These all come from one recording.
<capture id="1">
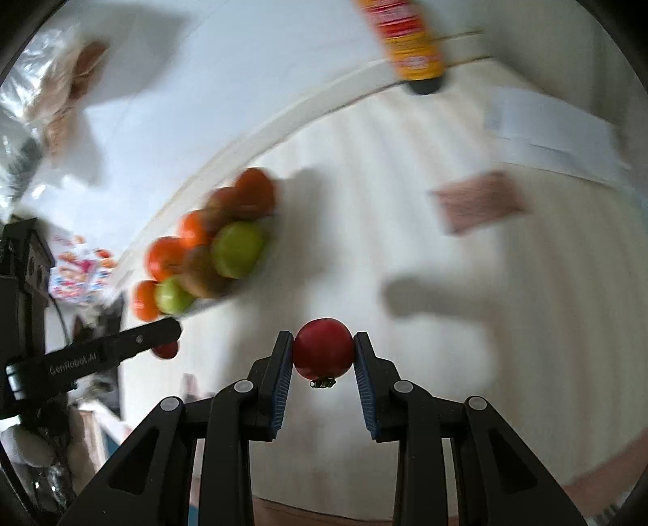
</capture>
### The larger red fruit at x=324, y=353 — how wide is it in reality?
3.1 cm

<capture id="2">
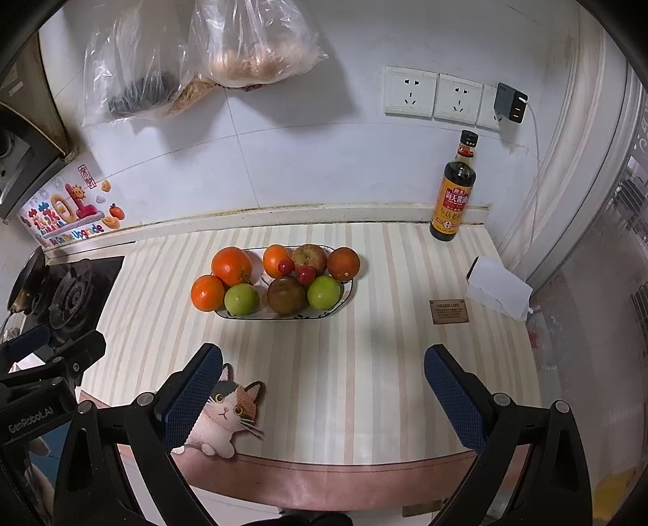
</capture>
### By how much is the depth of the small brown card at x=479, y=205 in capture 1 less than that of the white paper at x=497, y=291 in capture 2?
23.5 cm

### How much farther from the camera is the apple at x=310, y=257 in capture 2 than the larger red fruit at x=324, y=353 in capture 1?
31.1 cm

